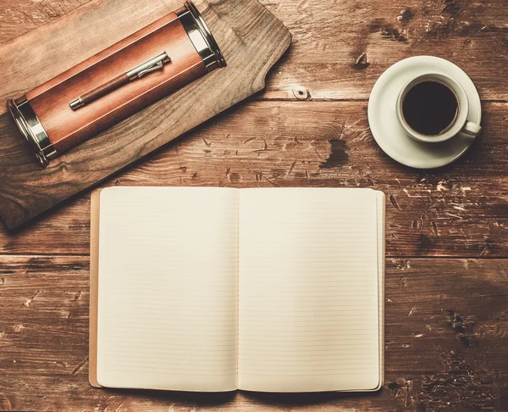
Q: Let me check the distance from the blank notebook page at (307, 290) to the white saucer at (396, 131).
A: around 20.1 cm
Q: How far back from the lens is the spot at pixel (125, 52)?
A: around 89.9 cm
Q: Using depth, how far is the white coffee cup at (456, 121) from the lined page at (168, 287)?
A: around 35.8 cm
Q: If I'm looking through this camera, how far away is the lined page at (168, 287)?
A: around 91.0 cm
